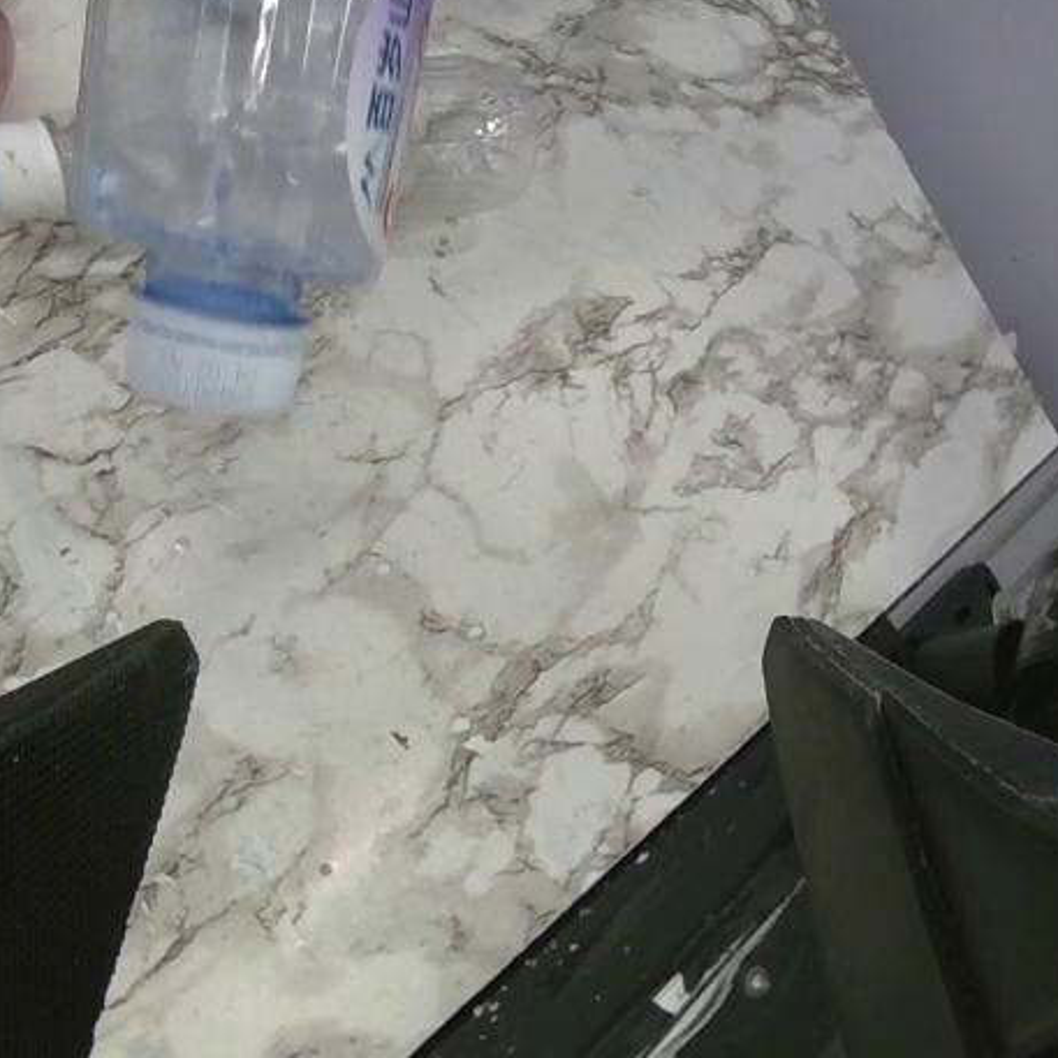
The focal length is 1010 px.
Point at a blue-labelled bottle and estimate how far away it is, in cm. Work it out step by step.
Position in the image: (253, 49)
Endpoints: (77, 154), (395, 187)
Size in the image = √((395 - 77)² + (187 - 154)²) = 320 px
True size ≈ 5.3 cm
Depth = focal length · true size / size in the image = 1010 · 5.3 / 320 = 16.7 cm
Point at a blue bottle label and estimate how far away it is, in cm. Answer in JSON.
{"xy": [390, 45], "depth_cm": 16.5}
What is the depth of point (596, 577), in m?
0.444
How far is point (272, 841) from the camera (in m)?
0.342
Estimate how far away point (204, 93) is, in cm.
15.9
